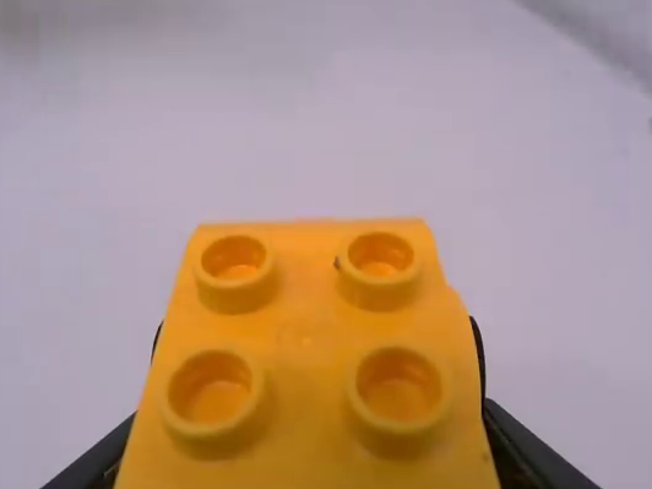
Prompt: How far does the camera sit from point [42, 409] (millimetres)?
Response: About 154 mm

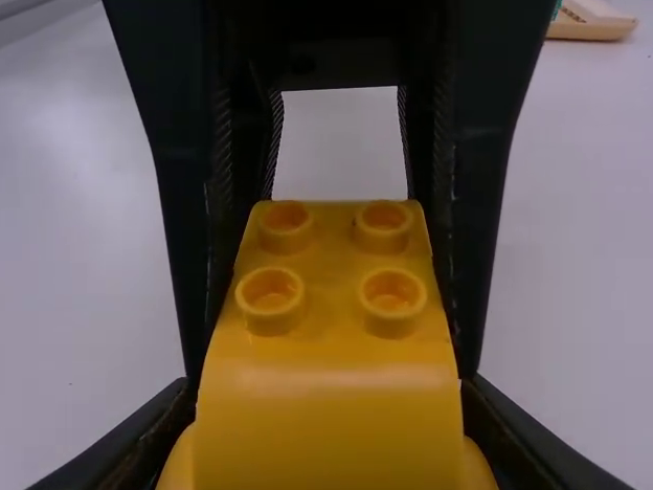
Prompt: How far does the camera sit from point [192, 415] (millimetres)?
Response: About 87 mm

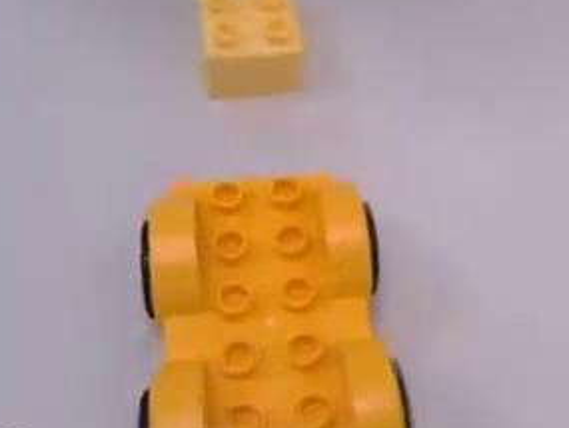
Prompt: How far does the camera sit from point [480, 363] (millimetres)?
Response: About 214 mm

